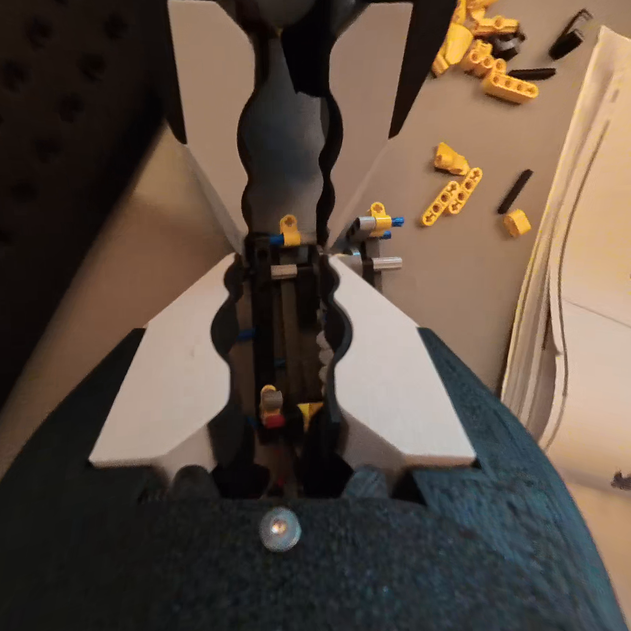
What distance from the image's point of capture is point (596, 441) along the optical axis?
0.653 feet

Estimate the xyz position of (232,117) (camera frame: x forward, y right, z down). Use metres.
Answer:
(0.111, -0.029, -0.069)

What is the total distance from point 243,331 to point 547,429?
165mm

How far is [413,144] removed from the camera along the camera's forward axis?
0.20 m

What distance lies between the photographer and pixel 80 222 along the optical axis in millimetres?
146

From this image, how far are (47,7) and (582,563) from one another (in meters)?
0.23

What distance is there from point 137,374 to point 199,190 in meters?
0.12

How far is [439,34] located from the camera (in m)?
0.11

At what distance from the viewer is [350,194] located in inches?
5.56

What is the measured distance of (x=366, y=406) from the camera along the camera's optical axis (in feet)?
0.24

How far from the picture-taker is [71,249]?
14.8 cm

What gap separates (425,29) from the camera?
0.341ft

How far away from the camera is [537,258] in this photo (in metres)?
0.22

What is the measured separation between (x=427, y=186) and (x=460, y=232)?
0.113 feet

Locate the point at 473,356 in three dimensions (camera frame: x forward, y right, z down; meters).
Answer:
(0.220, 0.095, 0.023)

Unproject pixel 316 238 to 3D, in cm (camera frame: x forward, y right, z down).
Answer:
(16.1, 0.0, -3.8)

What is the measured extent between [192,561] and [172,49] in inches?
4.98

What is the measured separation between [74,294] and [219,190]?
0.10 meters
